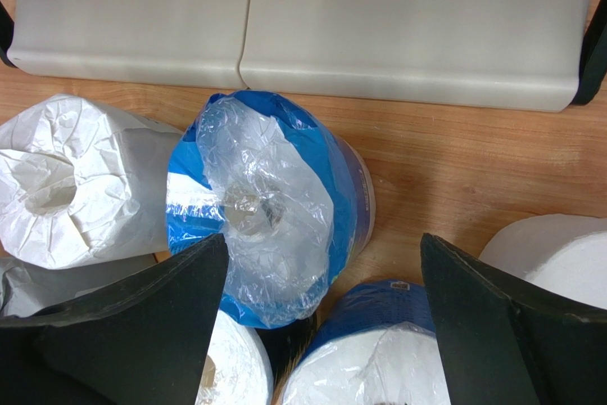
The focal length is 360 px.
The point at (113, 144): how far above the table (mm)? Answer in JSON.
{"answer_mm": 114}
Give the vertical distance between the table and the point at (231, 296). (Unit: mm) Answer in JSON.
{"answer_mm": 135}
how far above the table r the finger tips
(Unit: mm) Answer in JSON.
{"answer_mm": 135}
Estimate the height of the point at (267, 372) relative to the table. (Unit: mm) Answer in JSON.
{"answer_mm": 100}
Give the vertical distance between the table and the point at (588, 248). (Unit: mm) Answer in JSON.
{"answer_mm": 101}
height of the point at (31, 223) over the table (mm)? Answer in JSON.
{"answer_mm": 115}
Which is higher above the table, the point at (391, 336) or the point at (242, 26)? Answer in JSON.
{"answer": "point at (391, 336)"}
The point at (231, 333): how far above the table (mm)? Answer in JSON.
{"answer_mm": 105}
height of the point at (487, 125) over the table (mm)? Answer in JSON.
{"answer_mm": 0}
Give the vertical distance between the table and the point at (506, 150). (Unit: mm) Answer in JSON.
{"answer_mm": 0}
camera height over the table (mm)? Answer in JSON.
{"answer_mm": 280}
